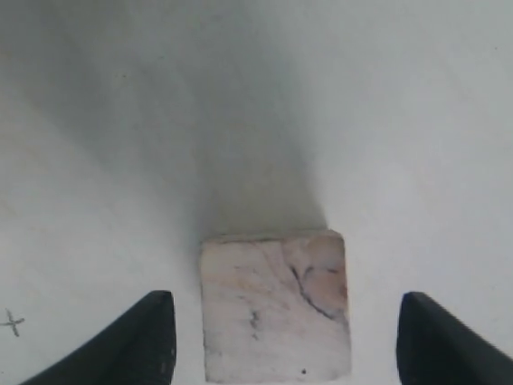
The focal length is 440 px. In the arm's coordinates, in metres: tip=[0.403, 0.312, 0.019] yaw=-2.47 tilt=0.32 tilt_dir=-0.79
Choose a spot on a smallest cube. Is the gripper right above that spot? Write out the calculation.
Smallest cube: pixel (275, 307)
Where the gripper would land: (283, 318)
Offset right in the image ~ -0.003 m
Offset up in the image ~ 0.003 m
Image right, in the arm's axes = (cos(yaw), sin(yaw)) = (cos(-2.47), sin(-2.47)) = (-0.783, -0.622)
Image up, in the arm's axes = (-sin(yaw), cos(yaw)) = (0.622, -0.783)
Move = offset right * image right + offset up * image up = -0.003 * (-0.783, -0.622) + 0.003 * (0.622, -0.783) = (0.004, 0.000) m
New position = tip + move = (0.403, 0.312) + (0.004, 0.000) = (0.407, 0.312) m
Length of the move = sqrt(0.004**2 + 0.000**2) = 0.004 m
Lined up (within 0.02 m)? 0.004 < 0.02, so yes
